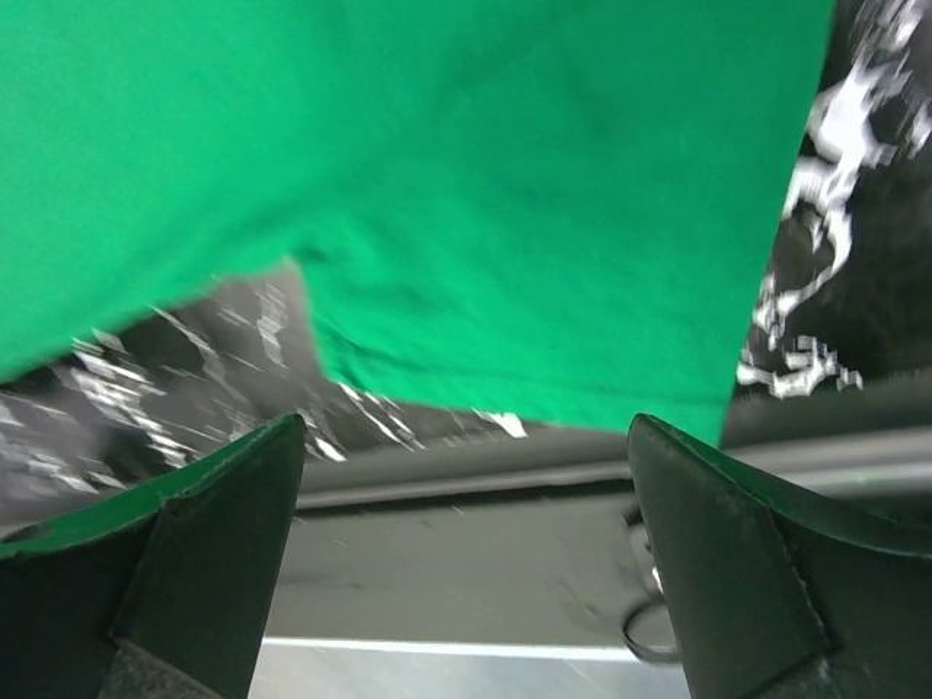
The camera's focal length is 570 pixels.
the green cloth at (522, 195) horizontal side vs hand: right
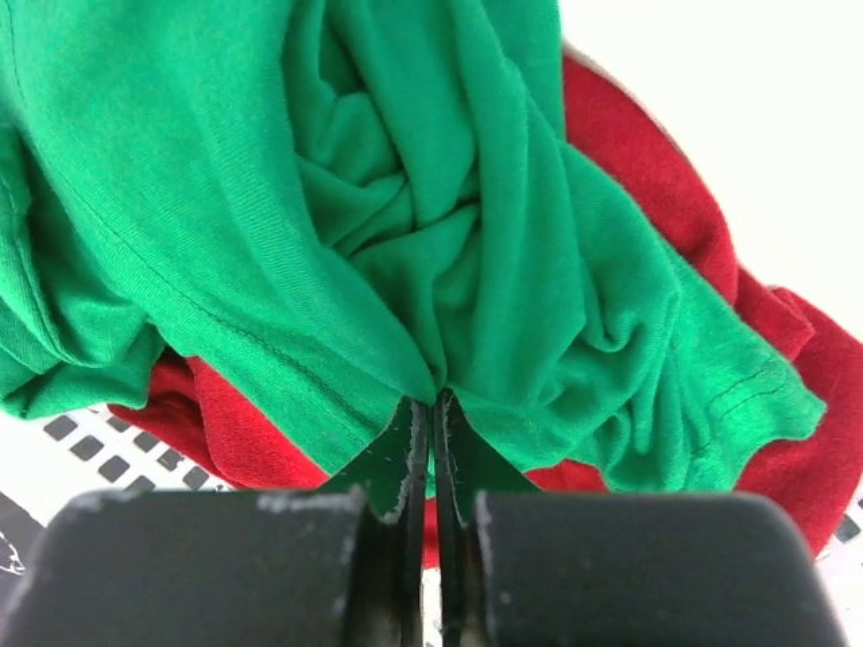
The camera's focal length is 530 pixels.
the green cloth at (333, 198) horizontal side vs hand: left
